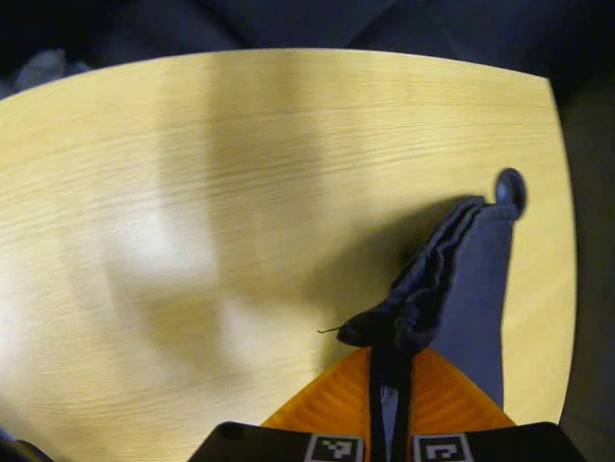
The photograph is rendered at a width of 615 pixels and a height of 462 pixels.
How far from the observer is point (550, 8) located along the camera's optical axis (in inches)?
10.30

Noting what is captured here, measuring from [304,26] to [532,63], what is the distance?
1.330ft

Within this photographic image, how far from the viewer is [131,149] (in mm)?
183

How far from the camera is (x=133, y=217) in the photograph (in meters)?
0.19

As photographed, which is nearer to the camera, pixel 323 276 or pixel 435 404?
pixel 435 404

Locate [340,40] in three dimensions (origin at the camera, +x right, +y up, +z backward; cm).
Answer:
(3.5, 39.5, -50.3)

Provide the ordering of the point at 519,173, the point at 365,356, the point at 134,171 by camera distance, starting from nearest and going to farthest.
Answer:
the point at 365,356
the point at 134,171
the point at 519,173

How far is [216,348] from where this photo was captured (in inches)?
8.16

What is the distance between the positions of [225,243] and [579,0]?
54.2 cm

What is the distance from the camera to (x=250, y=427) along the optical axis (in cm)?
7.4

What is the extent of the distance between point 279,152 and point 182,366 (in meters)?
0.18

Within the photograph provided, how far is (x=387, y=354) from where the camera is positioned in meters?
0.13

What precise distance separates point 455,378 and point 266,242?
0.15 m

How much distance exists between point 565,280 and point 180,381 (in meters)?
0.49

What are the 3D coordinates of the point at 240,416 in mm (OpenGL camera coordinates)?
(-63, -160, -213)

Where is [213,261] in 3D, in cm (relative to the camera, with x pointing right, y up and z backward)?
(-6.1, -2.2, -20.4)

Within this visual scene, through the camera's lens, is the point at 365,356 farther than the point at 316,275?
No

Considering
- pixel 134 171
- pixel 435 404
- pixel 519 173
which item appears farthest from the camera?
pixel 519 173

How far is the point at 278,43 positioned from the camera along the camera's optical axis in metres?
0.55

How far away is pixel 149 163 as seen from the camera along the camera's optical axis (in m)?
0.19

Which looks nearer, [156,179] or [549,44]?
[156,179]

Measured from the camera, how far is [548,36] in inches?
11.46

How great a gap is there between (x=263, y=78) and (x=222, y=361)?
220mm
